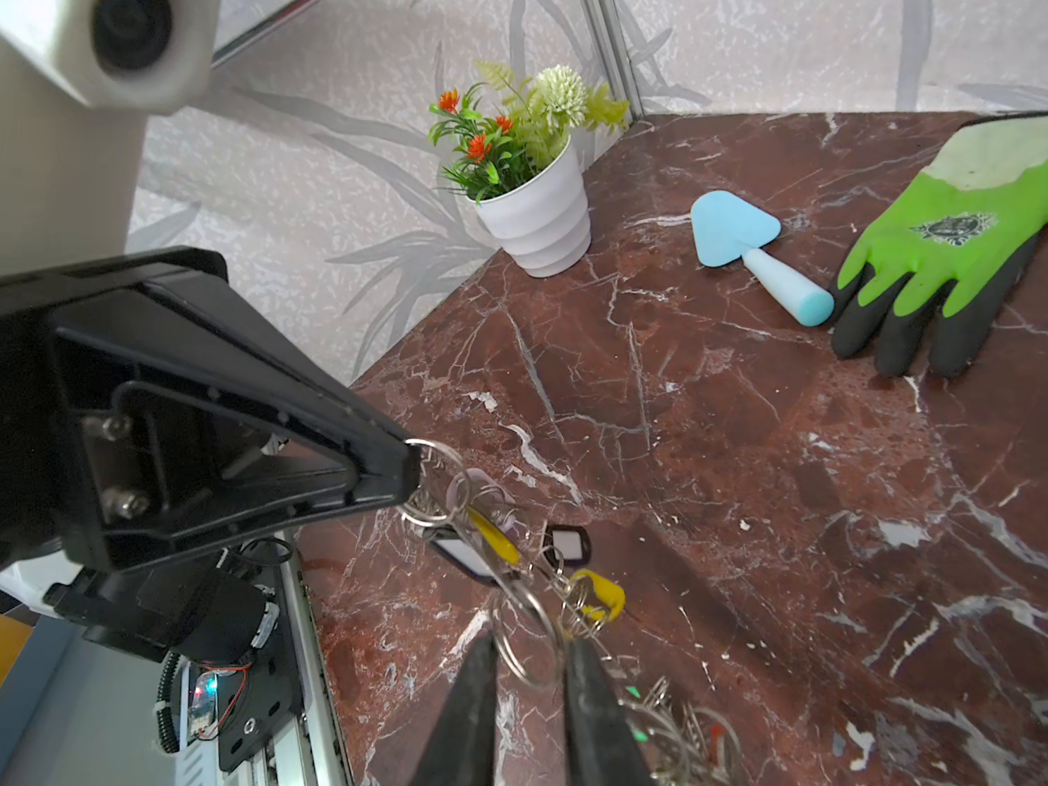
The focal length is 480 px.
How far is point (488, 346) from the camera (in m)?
0.547
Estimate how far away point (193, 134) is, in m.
0.530
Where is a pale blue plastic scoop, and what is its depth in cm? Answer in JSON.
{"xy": [732, 228], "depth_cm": 45.0}
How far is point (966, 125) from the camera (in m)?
0.392
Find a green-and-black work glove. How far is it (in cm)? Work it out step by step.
Position in the image: (948, 249)
Endpoints: (896, 200), (1020, 275)
Size in the image = sqrt((1020 - 896)**2 + (275 - 200)**2) = 145 px
Physical size ~ 10.7 cm
Depth = focal length * physical size / size in the image = 480 * 10.7 / 145 = 35.4 cm
